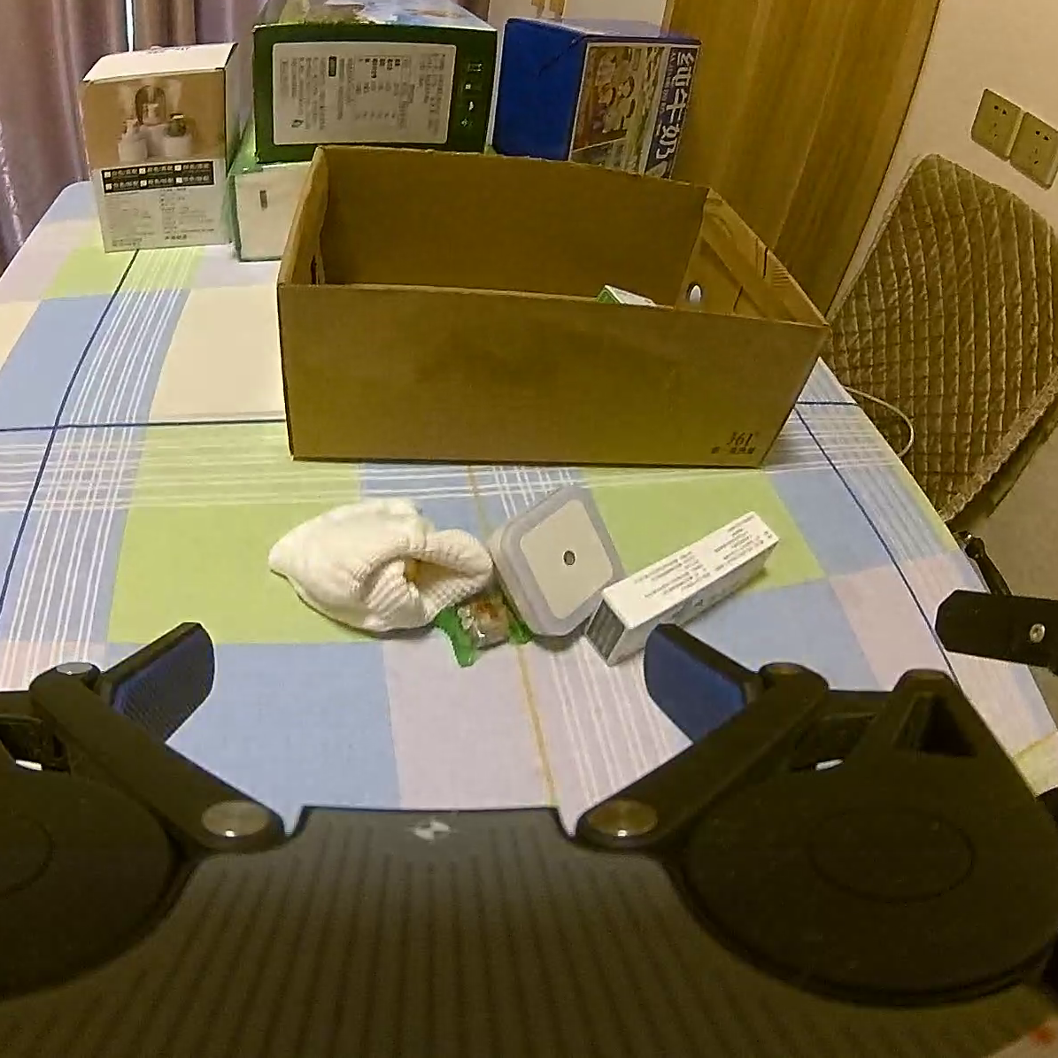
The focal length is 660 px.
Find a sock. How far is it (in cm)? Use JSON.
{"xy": [381, 575], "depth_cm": 30.7}
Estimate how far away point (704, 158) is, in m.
0.800
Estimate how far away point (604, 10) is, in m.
0.783
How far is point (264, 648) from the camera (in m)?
0.320
